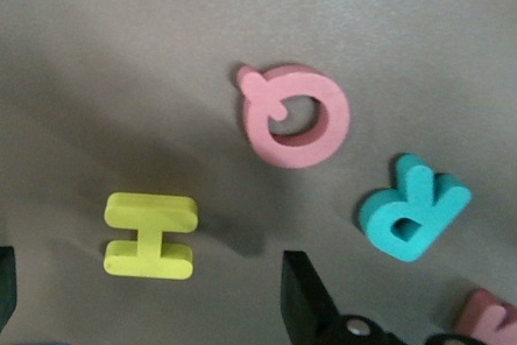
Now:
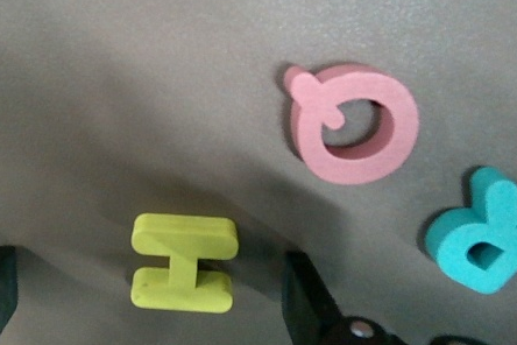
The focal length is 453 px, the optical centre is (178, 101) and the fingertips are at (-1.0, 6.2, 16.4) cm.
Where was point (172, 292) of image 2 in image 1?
[140, 261]
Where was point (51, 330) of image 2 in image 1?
[32, 293]
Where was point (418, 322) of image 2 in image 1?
[354, 288]
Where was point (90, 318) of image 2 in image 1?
[67, 283]
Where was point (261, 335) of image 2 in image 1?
[219, 298]
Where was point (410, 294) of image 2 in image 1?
[346, 263]
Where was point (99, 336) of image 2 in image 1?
[75, 298]
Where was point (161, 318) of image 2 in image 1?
[130, 283]
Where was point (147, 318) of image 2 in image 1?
[118, 283]
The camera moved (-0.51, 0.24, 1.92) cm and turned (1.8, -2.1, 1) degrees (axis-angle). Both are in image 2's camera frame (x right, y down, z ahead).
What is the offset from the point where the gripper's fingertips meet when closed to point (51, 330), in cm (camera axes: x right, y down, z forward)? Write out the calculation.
In image 1: (32, 293)
Lens distortion: small
Corrected for the turn = (32, 293) rotated by (-1.8, 2.1, -1) degrees = (52, 310)
Shift in y = 310 - 330 = -20 px
Pixels from centre = 310 - 101 = 209 px
Depth = (focal length * move down - pixels from centre * move ahead) / shift = (453 * 0.24 - 209 * 1.92) / (-20) = (108.72 - 401.28) / (-20) = -292.56 / (-20) = 14.6 cm
Right of the camera = (x - centre x) * depth / focal length = (51 - 178) * 14.6 / 453 = -4.1 cm
Down from the camera = (y - centre y) * depth / focal length = (330 - 101) * 14.6 / 453 = 7.4 cm
Offset = (right, down, depth) - fingertips = (-4.1, 7.4, 14.6) - (-1.0, 6.2, 16.4) = (-3.1, 1.2, -1.8) cm
Is that point where the fingertips would close? maybe
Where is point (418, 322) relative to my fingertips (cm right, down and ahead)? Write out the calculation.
In image 1: (354, 288)
Lens distortion: small
Corrected for the turn = (354, 288) rotated by (-1.8, 2.1, -1) degrees = (379, 305)
Shift in x = 379 - 418 = -39 px
Pixels from centre = 379 - 178 = 201 px
Depth = (focal length * move right - pixels from centre * move ahead) / shift = (453 * (-0.51) - 201 * 1.92) / (-39) = (-231.03 - 385.92) / (-39) = -616.95 / (-39) = 15.8 cm
Right of the camera: about 8.5 cm
Down from the camera: about 7.8 cm
Offset = (right, down, depth) - fingertips = (8.5, 7.8, 15.8) - (-1.0, 6.2, 16.4) = (9.5, 1.6, -0.6) cm
Is that point where the fingertips would close? no
